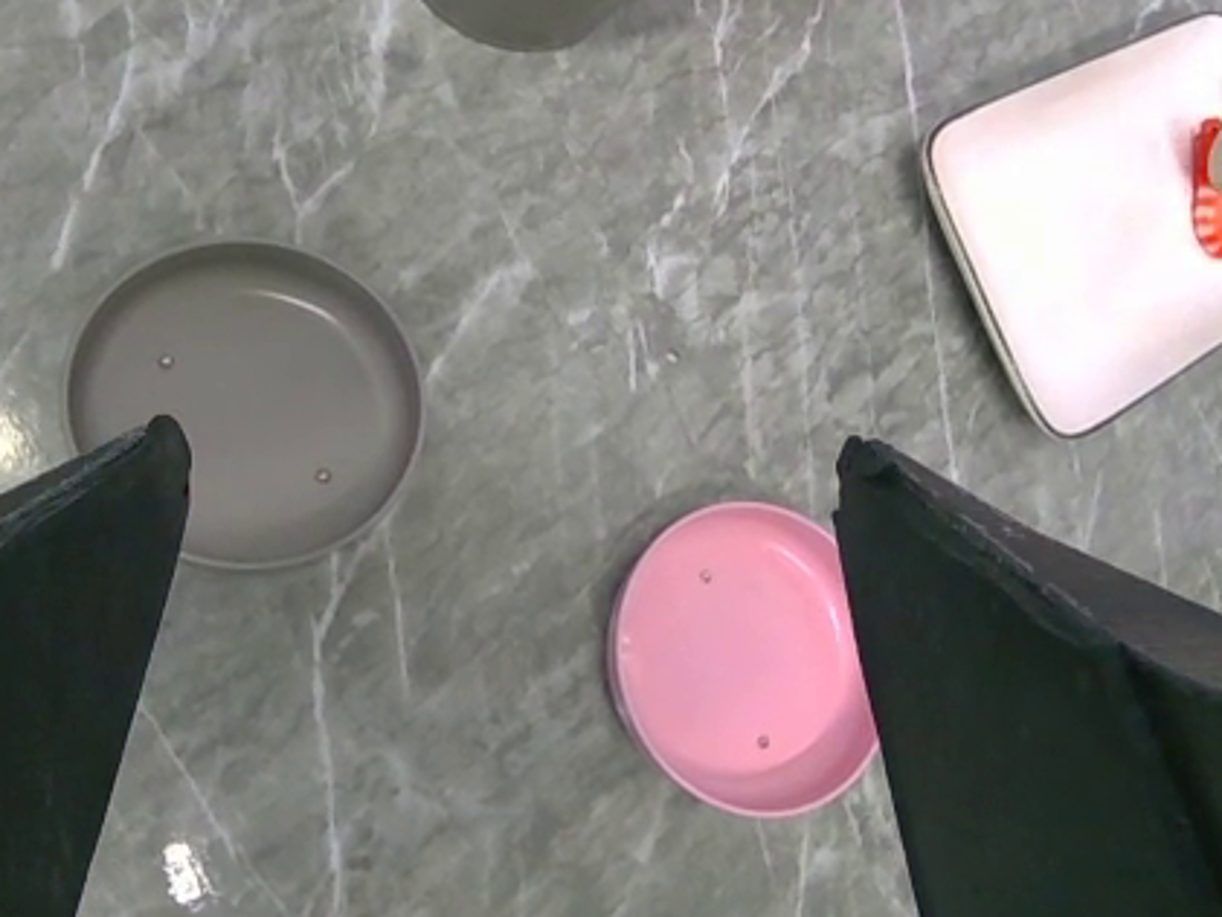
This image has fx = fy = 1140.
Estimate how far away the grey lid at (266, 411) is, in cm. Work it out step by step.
True size: about 11.3 cm
Edge pixels: (131, 276), (375, 520)
Size in pixels = sqrt((375 - 131)^2 + (520 - 276)^2) = 345 px
Depth = focal length * true size / size in pixels = 1140 * 11.3 / 345 = 37.3 cm
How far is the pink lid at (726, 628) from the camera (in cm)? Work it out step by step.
True size: about 11.1 cm
Edge pixels: (701, 512), (767, 815)
Size in pixels = sqrt((767 - 701)^2 + (815 - 512)^2) = 310 px
Depth = focal length * true size / size in pixels = 1140 * 11.1 / 310 = 40.8 cm
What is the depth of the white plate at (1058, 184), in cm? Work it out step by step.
True size: about 15.1 cm
Edge pixels: (1069, 72), (1192, 360)
Size in pixels = sqrt((1192 - 1069)^2 + (360 - 72)^2) = 313 px
Depth = focal length * true size / size in pixels = 1140 * 15.1 / 313 = 55.0 cm
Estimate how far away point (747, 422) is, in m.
0.468
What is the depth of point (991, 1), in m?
0.573
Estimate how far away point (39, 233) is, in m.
0.371
